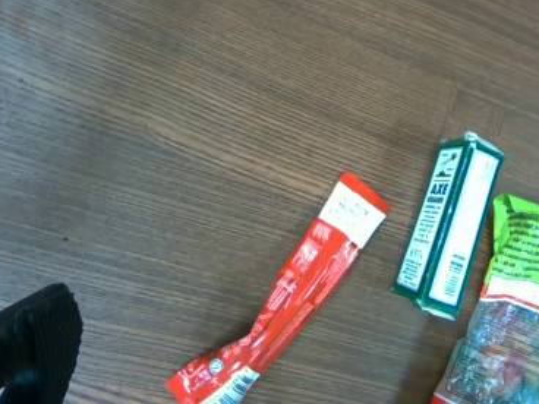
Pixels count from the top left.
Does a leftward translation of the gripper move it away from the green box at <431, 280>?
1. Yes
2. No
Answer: 1
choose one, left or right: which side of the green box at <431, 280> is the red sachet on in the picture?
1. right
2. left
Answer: 2
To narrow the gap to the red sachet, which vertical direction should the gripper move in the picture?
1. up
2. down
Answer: 2
